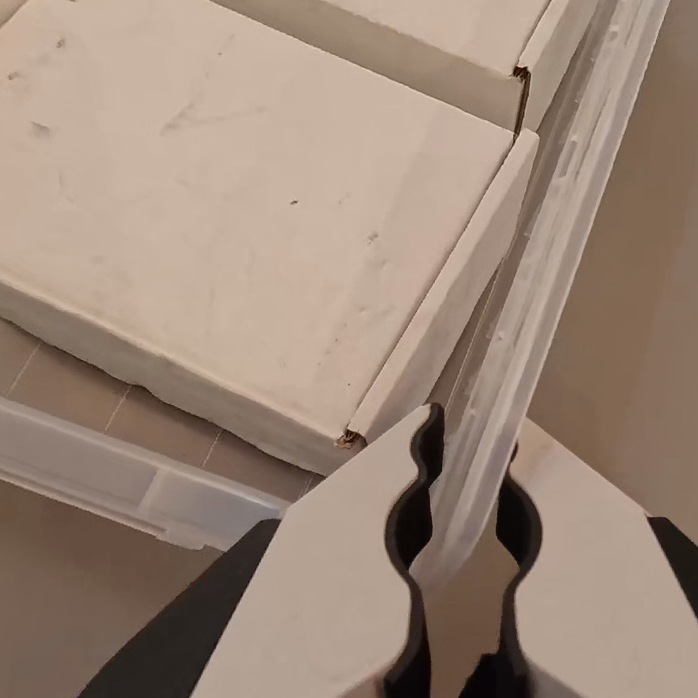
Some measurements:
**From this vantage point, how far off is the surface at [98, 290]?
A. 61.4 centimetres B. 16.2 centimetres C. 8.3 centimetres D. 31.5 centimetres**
B

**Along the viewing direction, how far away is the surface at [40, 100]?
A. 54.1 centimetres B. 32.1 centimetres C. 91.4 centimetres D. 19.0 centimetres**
D

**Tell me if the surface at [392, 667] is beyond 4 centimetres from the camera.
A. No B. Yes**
B

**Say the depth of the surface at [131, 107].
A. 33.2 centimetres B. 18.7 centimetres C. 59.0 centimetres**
B

